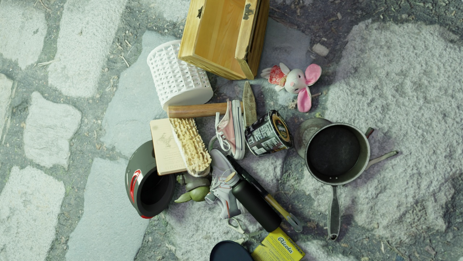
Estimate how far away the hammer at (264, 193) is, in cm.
105.6
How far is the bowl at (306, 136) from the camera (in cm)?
102.4
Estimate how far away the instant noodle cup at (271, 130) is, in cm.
105.3
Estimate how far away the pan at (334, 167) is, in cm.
97.4
